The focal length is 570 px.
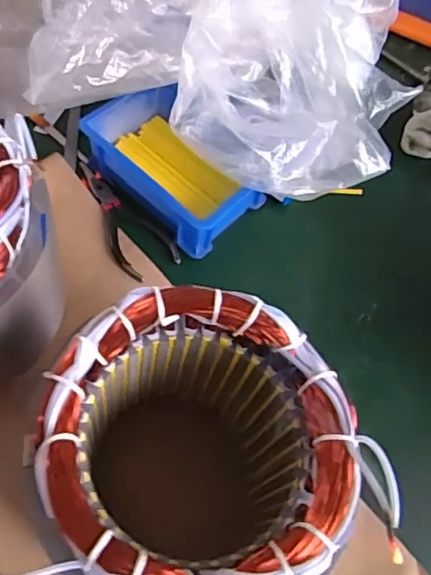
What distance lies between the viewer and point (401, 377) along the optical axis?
1.479 ft

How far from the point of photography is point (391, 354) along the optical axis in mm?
458

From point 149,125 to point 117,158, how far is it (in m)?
0.092

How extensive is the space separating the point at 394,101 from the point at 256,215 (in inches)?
6.25

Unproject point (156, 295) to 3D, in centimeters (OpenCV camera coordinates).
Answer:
(-2.9, 0.3, 27.2)

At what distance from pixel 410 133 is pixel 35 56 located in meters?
0.345

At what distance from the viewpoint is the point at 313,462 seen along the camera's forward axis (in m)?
0.278

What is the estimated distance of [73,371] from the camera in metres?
0.254

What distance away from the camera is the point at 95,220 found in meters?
0.476

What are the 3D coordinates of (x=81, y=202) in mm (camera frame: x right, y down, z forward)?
(-116, -73, 474)

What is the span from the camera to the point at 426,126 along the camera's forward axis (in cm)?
53.1

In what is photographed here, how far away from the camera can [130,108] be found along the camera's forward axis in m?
0.492

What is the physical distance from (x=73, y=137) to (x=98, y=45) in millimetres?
111

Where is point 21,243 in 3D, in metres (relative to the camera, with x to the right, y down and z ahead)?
(-0.111, -0.026, 0.311)

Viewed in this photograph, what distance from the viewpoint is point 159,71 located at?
458mm

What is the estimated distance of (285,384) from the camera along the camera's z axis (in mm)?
293

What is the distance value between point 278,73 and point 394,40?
0.727ft
